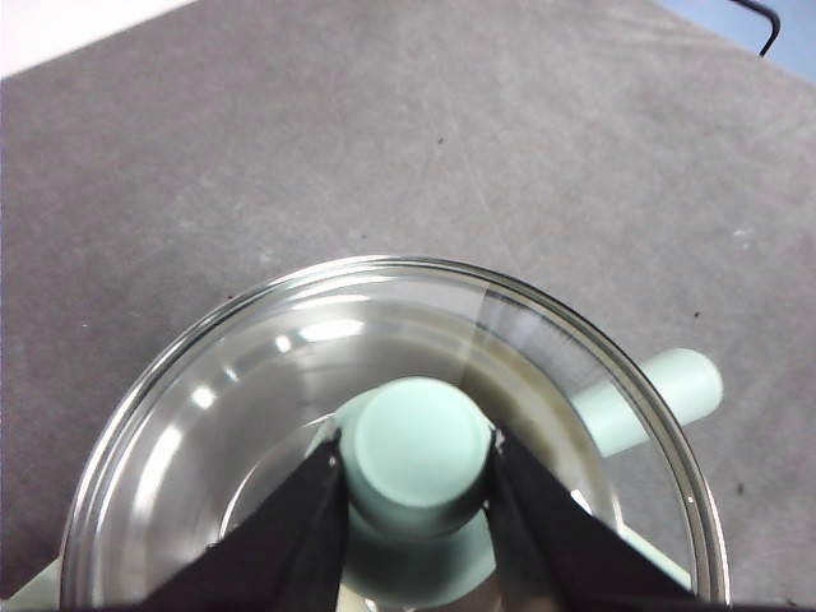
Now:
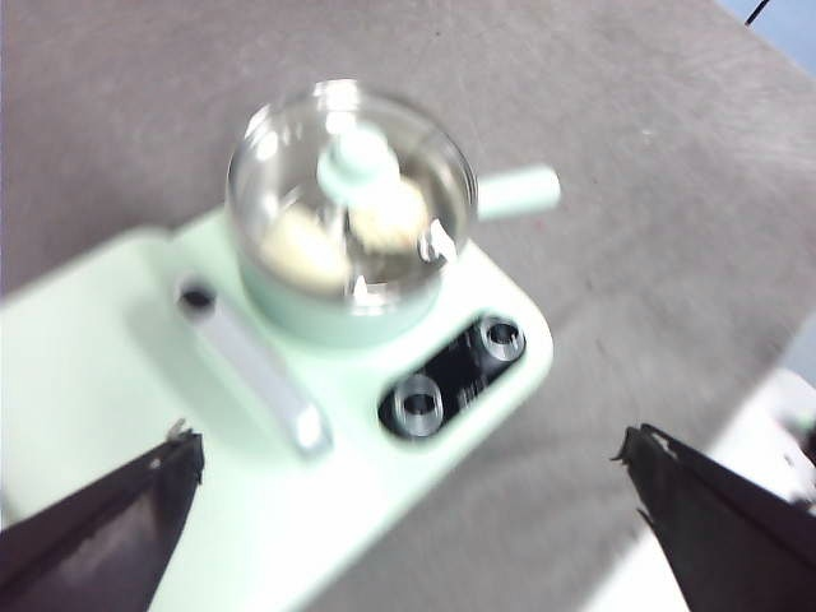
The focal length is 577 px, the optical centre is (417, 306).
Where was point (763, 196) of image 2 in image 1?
out of view
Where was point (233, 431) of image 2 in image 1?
out of view
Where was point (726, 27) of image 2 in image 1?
[788, 87]
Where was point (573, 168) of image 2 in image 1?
[660, 299]
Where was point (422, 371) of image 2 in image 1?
out of view
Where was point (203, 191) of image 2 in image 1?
hidden
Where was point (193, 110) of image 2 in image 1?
[107, 294]
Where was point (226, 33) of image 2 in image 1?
[155, 177]
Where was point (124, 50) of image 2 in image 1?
[7, 219]
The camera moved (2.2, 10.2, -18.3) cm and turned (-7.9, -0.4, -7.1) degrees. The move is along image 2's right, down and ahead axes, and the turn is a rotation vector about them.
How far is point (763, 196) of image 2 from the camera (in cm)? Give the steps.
Same point in image 1: out of view, so can't triangulate
Depth ≈ 63.7 cm
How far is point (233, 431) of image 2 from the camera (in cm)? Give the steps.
Same point in image 1: out of view, so can't triangulate
Depth ≈ 34.8 cm
